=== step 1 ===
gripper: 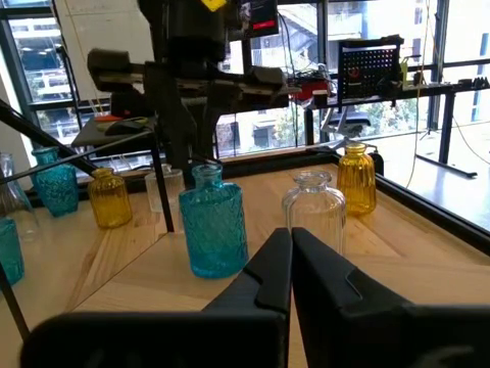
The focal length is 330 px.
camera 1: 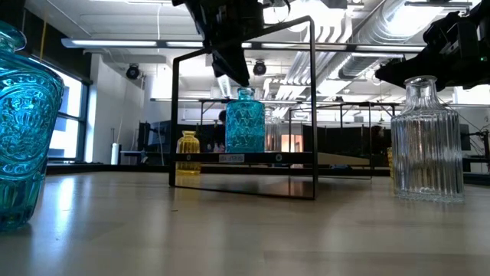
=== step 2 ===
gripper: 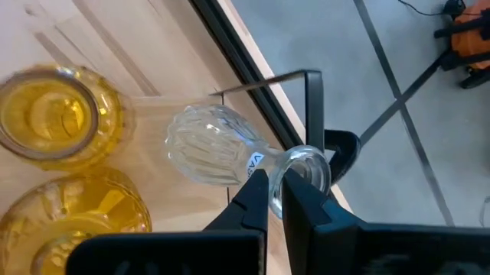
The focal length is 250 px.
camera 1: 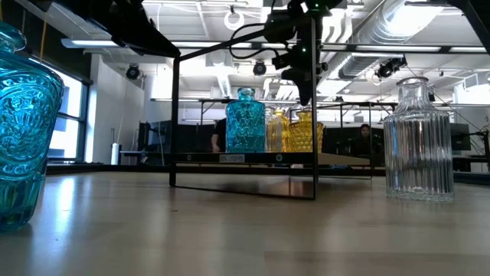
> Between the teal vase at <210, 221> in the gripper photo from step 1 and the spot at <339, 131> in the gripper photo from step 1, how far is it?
I get 3.35 m.
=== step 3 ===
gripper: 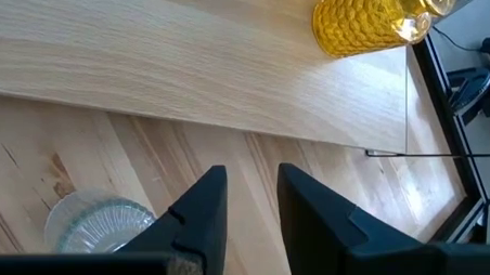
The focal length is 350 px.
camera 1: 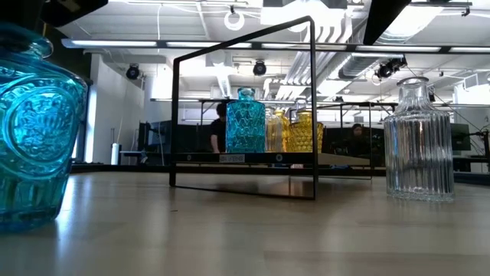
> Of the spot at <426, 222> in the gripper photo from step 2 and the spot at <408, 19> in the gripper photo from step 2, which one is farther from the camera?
The spot at <426, 222> in the gripper photo from step 2, by depth.
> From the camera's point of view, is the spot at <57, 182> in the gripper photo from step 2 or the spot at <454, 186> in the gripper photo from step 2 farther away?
It would be the spot at <454, 186> in the gripper photo from step 2.
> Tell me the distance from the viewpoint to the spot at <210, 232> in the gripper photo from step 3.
The spot at <210, 232> in the gripper photo from step 3 sits about 0.07 m away.
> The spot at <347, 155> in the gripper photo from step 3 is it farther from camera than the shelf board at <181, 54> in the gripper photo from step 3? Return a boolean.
True
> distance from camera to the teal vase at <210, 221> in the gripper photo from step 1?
It's about 0.32 m away.
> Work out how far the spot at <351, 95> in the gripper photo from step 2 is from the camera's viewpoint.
1.53 m.
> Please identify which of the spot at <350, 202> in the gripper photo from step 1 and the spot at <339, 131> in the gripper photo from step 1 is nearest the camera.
The spot at <350, 202> in the gripper photo from step 1 is closer.
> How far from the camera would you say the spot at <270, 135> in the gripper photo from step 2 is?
The depth is 0.32 m.
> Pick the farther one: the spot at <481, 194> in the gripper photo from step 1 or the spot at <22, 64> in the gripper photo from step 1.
I think the spot at <22, 64> in the gripper photo from step 1.
